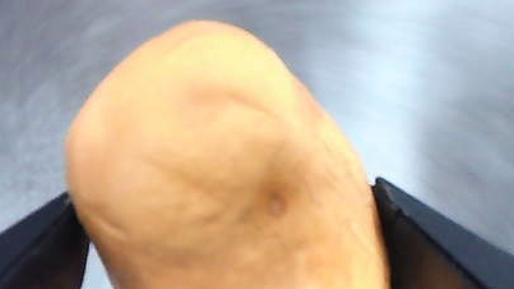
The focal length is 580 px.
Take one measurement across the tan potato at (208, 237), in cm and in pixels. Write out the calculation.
Real span ≈ 5.4 cm
Edges: (115, 284), (359, 162)
Span in pixels = √((359 − 115)² + (284 − 162)²) = 273 px
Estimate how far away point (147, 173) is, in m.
0.096
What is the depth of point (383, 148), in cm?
22.1
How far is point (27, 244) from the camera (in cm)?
10.3
